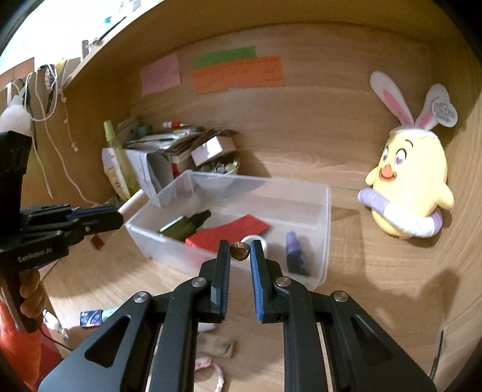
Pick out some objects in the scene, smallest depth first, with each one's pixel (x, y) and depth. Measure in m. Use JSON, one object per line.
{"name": "purple bottle", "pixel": [295, 259], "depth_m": 0.215}
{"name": "dark green bottle", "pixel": [180, 228], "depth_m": 0.266}
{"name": "clear plastic bin", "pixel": [303, 207], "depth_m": 0.285}
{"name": "orange sticky note", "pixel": [266, 71], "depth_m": 0.294}
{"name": "white small box", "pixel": [217, 146], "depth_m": 0.354}
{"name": "pink sticky note", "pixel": [163, 74], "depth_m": 0.367}
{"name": "yellow green bottle", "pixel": [132, 186], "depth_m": 0.385}

